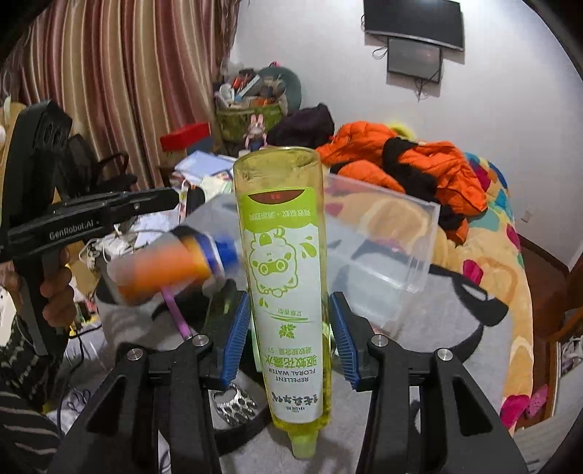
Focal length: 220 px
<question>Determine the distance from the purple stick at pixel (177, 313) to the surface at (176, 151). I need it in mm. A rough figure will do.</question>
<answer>1083</answer>
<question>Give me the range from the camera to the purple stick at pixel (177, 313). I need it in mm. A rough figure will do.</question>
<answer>227</answer>
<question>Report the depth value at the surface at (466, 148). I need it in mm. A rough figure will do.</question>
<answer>1173</answer>
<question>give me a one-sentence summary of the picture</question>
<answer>Two black gripper fingers are around a green and white pack with a cartoon animal on it, with a clear bin, bunched fabrics and assorted clutter behind, and another black device held by a hand on the left.</answer>
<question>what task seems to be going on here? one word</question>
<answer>Grasping</answer>
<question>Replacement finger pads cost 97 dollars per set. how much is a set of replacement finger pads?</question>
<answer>A set costs 97 dollars.</answer>
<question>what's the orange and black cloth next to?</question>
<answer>It's next to the clear plastic bin.</answer>
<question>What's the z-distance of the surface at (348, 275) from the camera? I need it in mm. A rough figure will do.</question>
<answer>195</answer>
